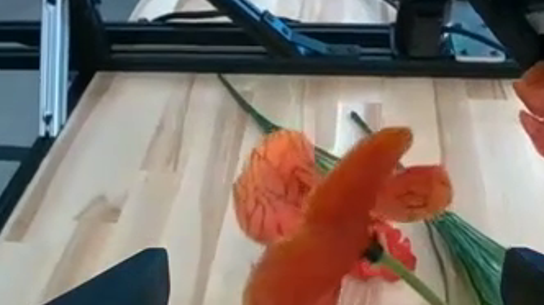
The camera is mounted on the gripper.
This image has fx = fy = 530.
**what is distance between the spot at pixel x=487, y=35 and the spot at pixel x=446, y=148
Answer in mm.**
Straight line: 156 millimeters.

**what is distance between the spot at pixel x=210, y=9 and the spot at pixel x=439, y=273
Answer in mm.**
Straight line: 460 millimeters.

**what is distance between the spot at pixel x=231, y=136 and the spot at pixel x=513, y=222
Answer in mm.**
Straight line: 265 millimeters.

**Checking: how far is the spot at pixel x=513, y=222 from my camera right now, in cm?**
Somewhere near 41.9 centimeters.

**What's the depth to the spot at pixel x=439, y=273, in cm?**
The spot at pixel x=439, y=273 sits about 38.7 centimeters away.

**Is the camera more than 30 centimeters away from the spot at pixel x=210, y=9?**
Yes.

